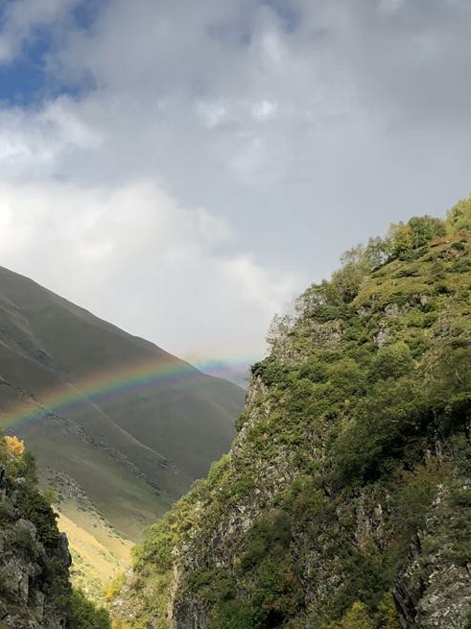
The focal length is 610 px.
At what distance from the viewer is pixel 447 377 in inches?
2475

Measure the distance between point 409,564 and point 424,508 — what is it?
572cm

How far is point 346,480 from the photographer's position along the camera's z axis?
71799mm

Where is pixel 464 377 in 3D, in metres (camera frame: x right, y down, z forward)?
(21.39, 6.22, 60.62)

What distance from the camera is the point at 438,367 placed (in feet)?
224

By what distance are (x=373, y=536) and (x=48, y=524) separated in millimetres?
35676

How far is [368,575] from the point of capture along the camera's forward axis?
60.4m

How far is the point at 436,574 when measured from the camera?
4657 centimetres

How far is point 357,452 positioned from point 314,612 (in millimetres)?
17757

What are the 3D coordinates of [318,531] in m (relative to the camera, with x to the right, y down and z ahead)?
(9.51, 25.57, 72.04)

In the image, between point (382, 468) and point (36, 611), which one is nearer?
point (36, 611)

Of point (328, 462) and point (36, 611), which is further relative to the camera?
point (328, 462)

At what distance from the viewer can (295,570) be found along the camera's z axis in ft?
235

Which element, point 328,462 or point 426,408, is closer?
point 426,408

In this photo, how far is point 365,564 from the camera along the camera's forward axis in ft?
203

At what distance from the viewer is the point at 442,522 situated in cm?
4944

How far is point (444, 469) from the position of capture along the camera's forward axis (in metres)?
58.0

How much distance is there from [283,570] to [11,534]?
1340 inches

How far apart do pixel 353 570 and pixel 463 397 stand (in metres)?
21.2

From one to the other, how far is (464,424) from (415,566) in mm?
15903

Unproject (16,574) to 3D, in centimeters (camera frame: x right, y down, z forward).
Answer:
(-1924, 2294, 5097)
